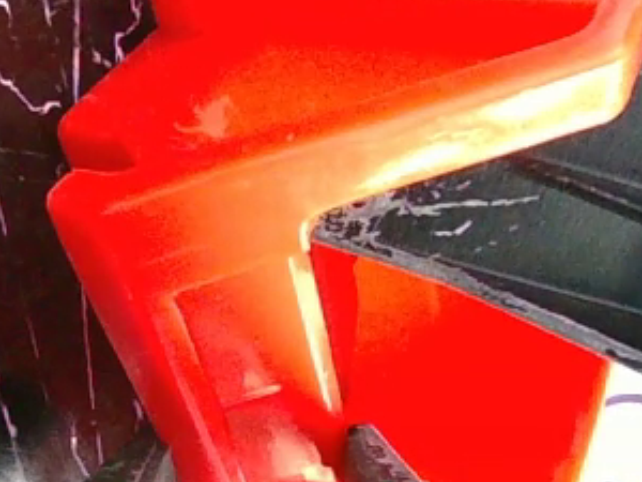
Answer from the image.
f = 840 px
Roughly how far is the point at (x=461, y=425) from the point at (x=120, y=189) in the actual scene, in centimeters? Roughly 12.3 centimeters.
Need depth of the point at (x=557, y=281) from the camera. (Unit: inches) Its depth is about 5.6 inches.
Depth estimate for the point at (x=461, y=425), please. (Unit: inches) That's 7.6 inches.
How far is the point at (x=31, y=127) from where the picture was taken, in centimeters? Depth: 12.3 centimeters.
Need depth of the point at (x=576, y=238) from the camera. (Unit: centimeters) The depth is 13.8 centimeters.
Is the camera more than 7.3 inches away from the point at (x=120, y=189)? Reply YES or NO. NO
